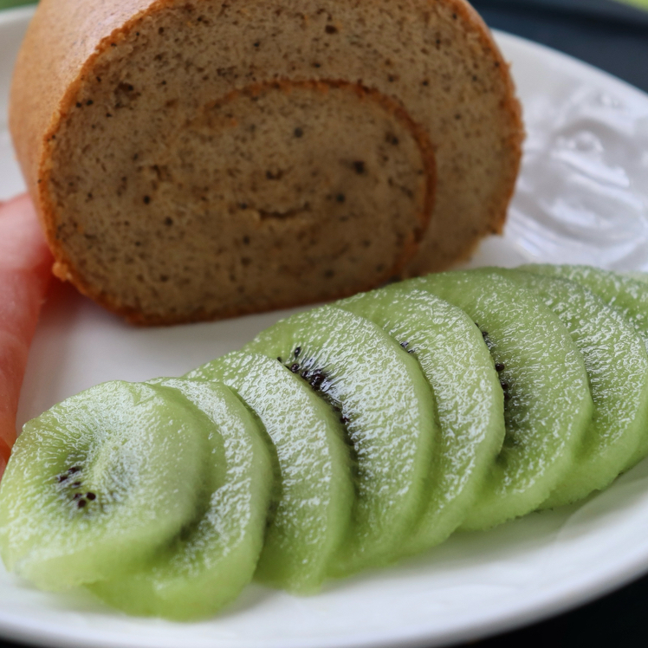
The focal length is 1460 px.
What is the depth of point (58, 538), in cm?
22.9
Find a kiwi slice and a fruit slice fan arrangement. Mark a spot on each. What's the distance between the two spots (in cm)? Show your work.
Kiwi slice: pixel (367, 419), depth ~ 24.1 cm
Fruit slice fan arrangement: pixel (359, 437), depth ~ 24.0 cm
Difference in the image plane ~ 0.3 cm
Depth difference = 24.1 - 24.0 = 0.1 cm
Total distance = sqrt(difference in the image plane**2 + depth difference**2) = sqrt(0.3**2 + 0.1**2) = 0.3 cm
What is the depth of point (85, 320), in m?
0.318
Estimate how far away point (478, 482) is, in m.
0.231
